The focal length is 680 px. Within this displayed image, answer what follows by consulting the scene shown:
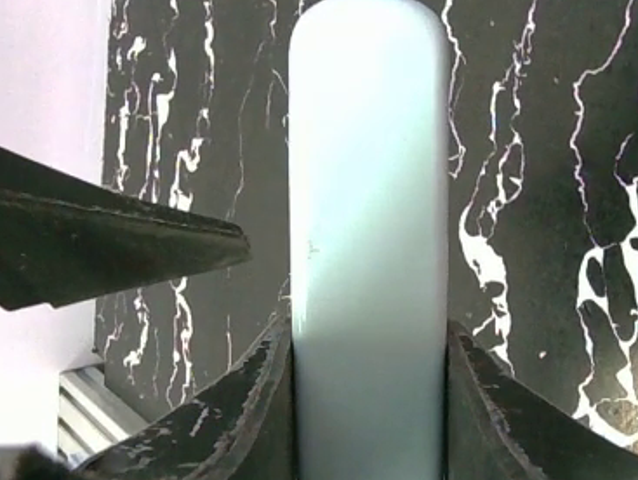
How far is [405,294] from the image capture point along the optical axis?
0.117m

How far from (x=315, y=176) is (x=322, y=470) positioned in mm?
52

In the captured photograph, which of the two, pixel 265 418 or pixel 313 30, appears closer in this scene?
pixel 265 418

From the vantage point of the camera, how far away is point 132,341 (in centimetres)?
48.7

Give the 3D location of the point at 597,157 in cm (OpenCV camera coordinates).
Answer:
(9.8, -2.9, 23.1)

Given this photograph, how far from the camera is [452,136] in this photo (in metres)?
0.275

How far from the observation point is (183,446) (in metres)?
0.082

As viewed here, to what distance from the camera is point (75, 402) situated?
1.853ft

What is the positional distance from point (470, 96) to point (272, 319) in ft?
0.550

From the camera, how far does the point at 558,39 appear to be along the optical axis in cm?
23.8

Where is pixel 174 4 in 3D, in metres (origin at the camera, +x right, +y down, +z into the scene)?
(-0.084, -0.139, 0.413)

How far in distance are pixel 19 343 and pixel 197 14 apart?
30.5 centimetres

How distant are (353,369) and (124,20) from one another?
39.8 centimetres

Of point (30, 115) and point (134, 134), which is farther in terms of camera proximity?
point (30, 115)

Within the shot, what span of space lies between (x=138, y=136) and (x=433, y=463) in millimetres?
378

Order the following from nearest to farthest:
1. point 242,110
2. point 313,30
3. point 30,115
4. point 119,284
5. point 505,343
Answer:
point 313,30
point 119,284
point 505,343
point 242,110
point 30,115

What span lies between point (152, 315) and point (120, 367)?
0.068 meters

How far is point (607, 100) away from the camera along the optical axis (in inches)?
8.92

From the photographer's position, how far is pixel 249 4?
0.362 meters

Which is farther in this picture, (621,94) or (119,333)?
(119,333)

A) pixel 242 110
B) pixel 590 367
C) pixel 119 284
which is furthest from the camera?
pixel 242 110

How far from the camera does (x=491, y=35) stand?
258mm

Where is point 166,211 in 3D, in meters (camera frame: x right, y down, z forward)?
(-0.042, -0.008, 0.195)
